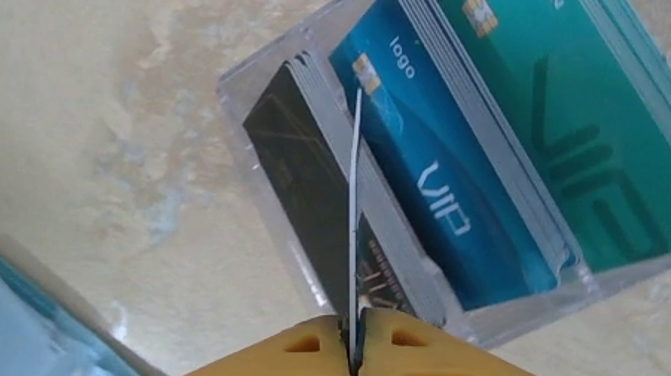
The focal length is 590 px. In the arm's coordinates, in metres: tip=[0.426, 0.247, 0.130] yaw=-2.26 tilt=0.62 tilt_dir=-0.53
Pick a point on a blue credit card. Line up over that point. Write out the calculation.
Blue credit card: pixel (469, 226)
Spot straight below the gripper: (389, 289)
Error right in the picture ≈ 0.022 m
Error up in the picture ≈ 0.017 m
Picture right, in the arm's axes = (cos(yaw), sin(yaw)) = (cos(-2.26), sin(-2.26)) = (-0.636, -0.772)
Picture up, in the arm's axes = (-sin(yaw), cos(yaw)) = (0.772, -0.636)
Move = error right × picture right + error up × picture up = 0.022 × (-0.636, -0.772) + 0.017 × (0.772, -0.636) = (-0.001, -0.028) m
Goal = tip + move = (0.426, 0.247) + (-0.001, -0.028) = (0.425, 0.219) m
Distance to move = √((-0.001)² + (-0.028)²) = 0.028 m
Lined up already (within 0.02 m)? 0.028 ≥ 0.02, so no
